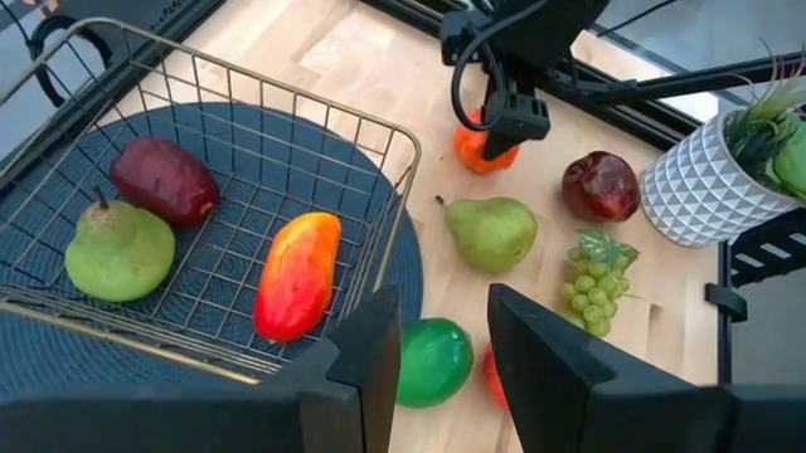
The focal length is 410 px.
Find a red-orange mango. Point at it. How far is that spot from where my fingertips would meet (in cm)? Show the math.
Where the fingertips would meet: at (444, 301), depth: about 11.0 cm
Red-orange mango: at (299, 273), depth: about 33.3 cm
Forward = object depth - fingertip depth = 33.3 - 11.0 = 22.3 cm
Right of the fingertips: about -9.8 cm
Down from the fingertips: about 1.6 cm
Straight-line distance = sqrt(forward^2 + right^2 + down^2) = sqrt(22.3^2 + (-9.8)^2 + 1.6^2) = 24.4 cm
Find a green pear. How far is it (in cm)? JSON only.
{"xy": [120, 252], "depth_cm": 30.0}
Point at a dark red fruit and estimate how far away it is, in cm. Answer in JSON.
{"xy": [165, 179], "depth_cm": 34.1}
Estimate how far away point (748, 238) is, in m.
0.654
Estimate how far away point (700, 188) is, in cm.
45.7
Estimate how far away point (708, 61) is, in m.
2.237
